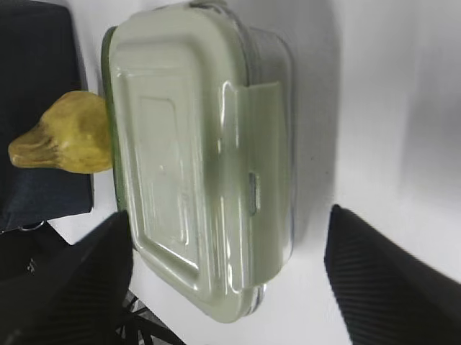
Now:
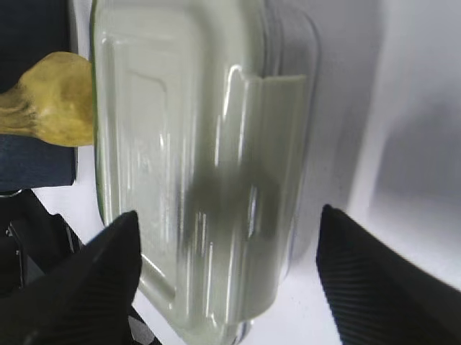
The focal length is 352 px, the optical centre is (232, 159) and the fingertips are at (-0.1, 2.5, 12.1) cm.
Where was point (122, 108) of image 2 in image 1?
[138, 127]
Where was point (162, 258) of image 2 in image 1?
[183, 246]
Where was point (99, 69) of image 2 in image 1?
[117, 98]
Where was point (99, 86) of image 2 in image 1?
[118, 112]
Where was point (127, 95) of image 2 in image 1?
[142, 115]
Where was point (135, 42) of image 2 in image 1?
[144, 72]
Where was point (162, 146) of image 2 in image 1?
[175, 152]
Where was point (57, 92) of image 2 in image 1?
[75, 125]
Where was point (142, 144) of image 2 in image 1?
[158, 153]
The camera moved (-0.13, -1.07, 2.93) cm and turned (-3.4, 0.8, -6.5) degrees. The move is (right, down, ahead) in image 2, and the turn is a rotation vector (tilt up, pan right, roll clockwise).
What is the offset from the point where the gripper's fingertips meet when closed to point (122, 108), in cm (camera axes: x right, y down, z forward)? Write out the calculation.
Same point in image 1: (138, 127)
Lens distortion: small
Corrected for the turn = (138, 127) rotated by (3.4, -0.8, 6.5) degrees = (137, 95)
Shift in x = 137 - 122 = 15 px
Pixels from centre = 137 - 232 = -95 px
Depth = (focal length * move right - pixels from centre * move ahead) / shift = (352 * (-0.13) - (-95) * 2.93) / 15 = (-45.76 - (-278.35)) / 15 = 232.59 / 15 = 15.5 cm
Right of the camera = (x - centre x) * depth / focal length = (122 - 232) * 15.5 / 352 = -4.8 cm
Down from the camera = (y - centre y) * depth / focal length = (108 - 159) * 15.5 / 352 = -2.2 cm
From the fingertips = (right, down, depth) - fingertips = (-4.8, -2.2, 15.5) - (-0.1, 2.5, 12.1) = (-4.7, -4.7, 3.4) cm
Between the fingers? no
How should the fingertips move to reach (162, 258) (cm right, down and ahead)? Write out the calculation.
Same point in image 1: (183, 246)
Lens distortion: small
Corrected for the turn = (183, 246) rotated by (3.4, -0.8, 6.5) degrees = (170, 218)
Shift in y = 218 - 258 = -40 px
Pixels from centre = 218 - 159 = 59 px
Depth = (focal length * move down - pixels from centre * move ahead) / shift = (352 * (-1.07) - 59 * 2.93) / (-40) = (-376.64 - 172.87) / (-40) = -549.51 / (-40) = 13.7 cm
Right of the camera = (x - centre x) * depth / focal length = (162 - 232) * 13.7 / 352 = -2.7 cm
Down from the camera = (y - centre y) * depth / focal length = (258 - 159) * 13.7 / 352 = 3.9 cm
From the fingertips = (right, down, depth) - fingertips = (-2.7, 3.9, 13.7) - (-0.1, 2.5, 12.1) = (-2.6, 1.4, 1.6) cm
Between the fingers? no
